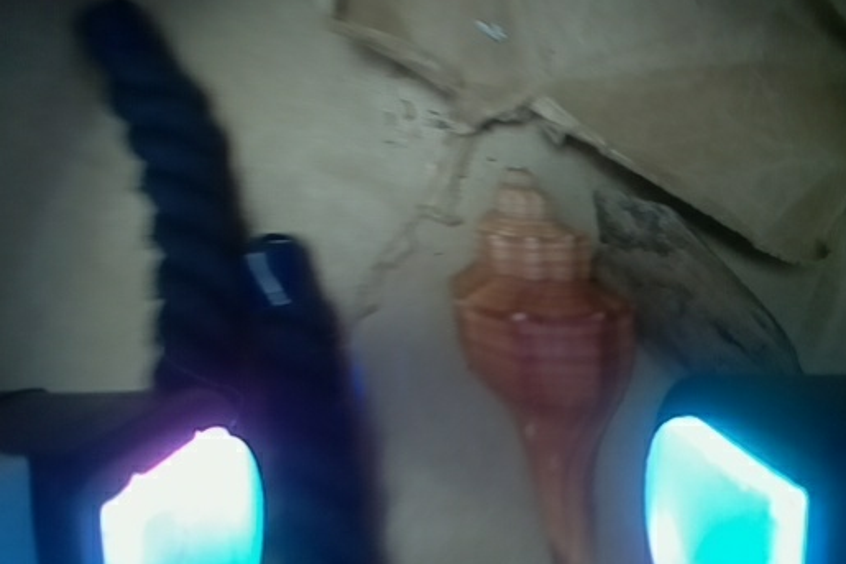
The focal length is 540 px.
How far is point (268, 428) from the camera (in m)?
0.101
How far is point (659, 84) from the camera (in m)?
0.114
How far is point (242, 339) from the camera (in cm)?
10.3
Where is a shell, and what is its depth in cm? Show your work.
Location: (546, 334)
Edge pixels: (500, 399), (634, 342)
Size in pixels = sqrt((634 - 500)^2 + (399 - 342)^2) = 146 px
Actual size ≈ 2.6 cm
Depth = focal length * actual size / size in pixels = 540 * 2.6 / 146 = 9.6 cm
